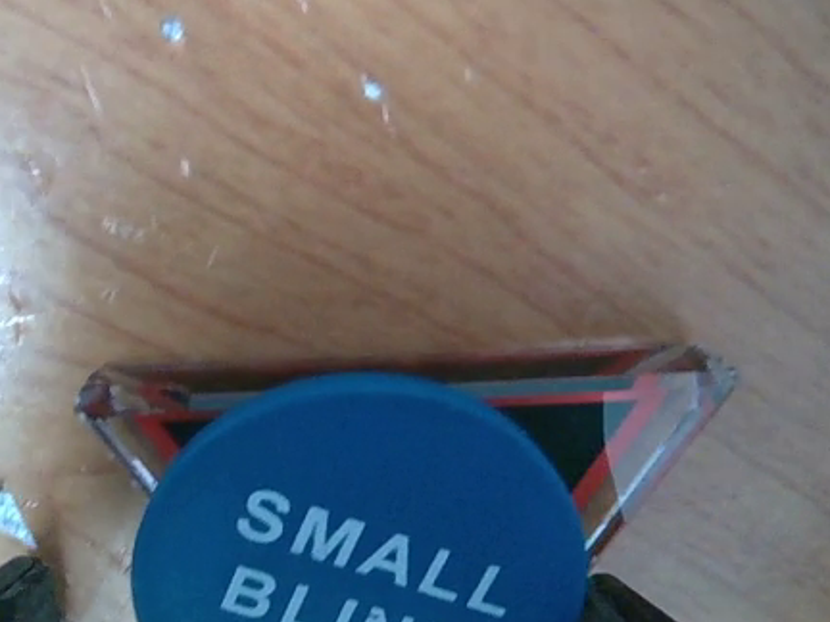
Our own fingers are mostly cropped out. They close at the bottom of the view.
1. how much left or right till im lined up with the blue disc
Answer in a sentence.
I'd say 4 millimeters to the right.
